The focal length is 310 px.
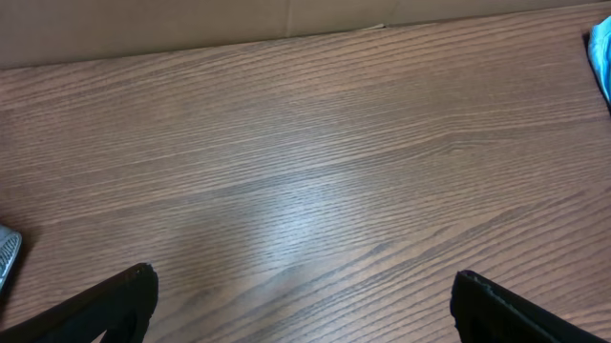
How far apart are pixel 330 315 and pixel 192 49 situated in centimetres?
32.0

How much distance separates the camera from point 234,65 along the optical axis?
0.350 metres

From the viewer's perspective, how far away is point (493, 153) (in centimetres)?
37.2

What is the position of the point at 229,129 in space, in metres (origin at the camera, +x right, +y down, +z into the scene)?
(-0.081, -0.045, 0.330)

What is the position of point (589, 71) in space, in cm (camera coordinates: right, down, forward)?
(39.6, -14.0, 42.9)

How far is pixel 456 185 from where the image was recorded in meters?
0.354

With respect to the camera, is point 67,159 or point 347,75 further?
point 347,75

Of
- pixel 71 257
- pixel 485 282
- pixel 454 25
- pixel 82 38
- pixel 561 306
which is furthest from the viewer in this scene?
pixel 454 25

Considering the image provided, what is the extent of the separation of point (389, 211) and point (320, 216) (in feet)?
0.248

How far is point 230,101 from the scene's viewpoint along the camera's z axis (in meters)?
0.338

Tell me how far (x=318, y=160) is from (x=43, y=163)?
26.8cm

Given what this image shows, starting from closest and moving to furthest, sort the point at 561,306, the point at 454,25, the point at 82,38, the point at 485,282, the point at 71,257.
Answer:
the point at 485,282 < the point at 71,257 < the point at 82,38 < the point at 561,306 < the point at 454,25

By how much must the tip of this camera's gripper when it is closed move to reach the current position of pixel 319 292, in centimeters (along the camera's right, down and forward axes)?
(1.4, 8.4, 20.6)

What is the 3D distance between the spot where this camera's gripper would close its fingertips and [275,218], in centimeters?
22.0

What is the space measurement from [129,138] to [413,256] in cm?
31.7

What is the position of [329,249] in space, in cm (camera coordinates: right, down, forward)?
(2.4, 7.8, 31.3)

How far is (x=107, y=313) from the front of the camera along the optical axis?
0.073m

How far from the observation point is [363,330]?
299mm

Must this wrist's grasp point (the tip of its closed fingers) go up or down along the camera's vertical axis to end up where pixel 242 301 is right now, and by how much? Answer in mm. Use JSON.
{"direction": "down", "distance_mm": 88}

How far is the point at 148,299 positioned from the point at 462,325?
93mm

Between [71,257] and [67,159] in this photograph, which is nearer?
[71,257]

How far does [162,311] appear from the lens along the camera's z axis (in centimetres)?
27.7

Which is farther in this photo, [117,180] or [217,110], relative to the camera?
[217,110]

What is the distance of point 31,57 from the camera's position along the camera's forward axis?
0.304 m

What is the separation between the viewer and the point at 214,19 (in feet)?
1.043

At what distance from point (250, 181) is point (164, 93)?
0.435 feet

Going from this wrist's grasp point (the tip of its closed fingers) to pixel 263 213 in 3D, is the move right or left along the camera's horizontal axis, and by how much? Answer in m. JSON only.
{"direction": "left", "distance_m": 0.042}
